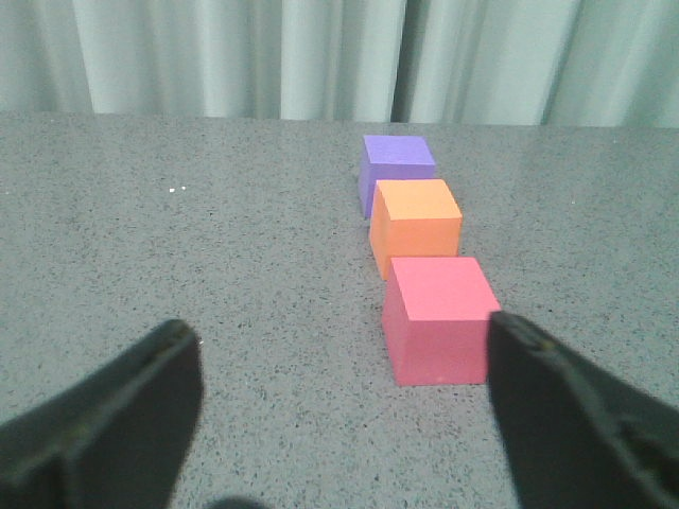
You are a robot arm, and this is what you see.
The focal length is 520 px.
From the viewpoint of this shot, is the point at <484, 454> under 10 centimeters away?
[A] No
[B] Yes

A

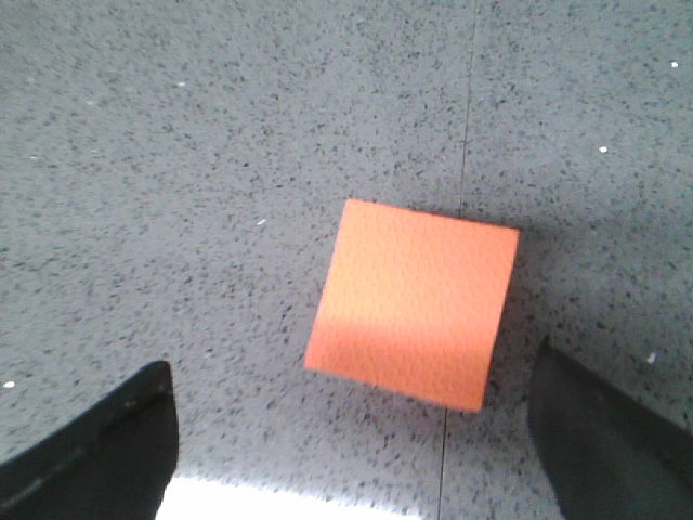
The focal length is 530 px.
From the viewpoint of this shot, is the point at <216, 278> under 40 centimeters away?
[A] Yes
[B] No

A

